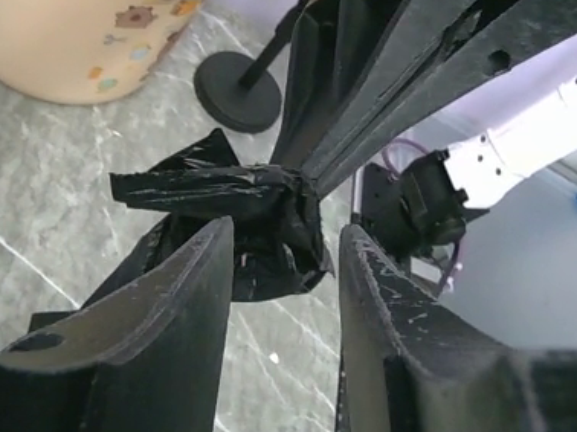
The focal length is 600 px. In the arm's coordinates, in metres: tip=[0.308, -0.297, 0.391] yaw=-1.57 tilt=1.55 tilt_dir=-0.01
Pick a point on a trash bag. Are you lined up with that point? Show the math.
Trash bag: pixel (200, 183)
Spot straight below the gripper: (245, 272)
Gap right in the image ≈ -0.022 m
Gap up in the image ≈ 0.011 m
Image right, in the arm's axes = (cos(yaw), sin(yaw)) = (cos(-1.57), sin(-1.57)) = (0.001, -1.000)
Image up, in the arm's axes = (-sin(yaw), cos(yaw)) = (1.000, 0.001)
Move = gap right · image right + gap up · image up = -0.022 · (0.001, -1.000) + 0.011 · (1.000, 0.001) = (0.011, 0.022) m
Target = tip + move = (0.308, -0.297) + (0.011, 0.022) = (0.319, -0.275) m
Distance to move = √(0.011² + 0.022²) = 0.025 m
Lined up (within 0.02 m)? 0.025 ≥ 0.02, so no
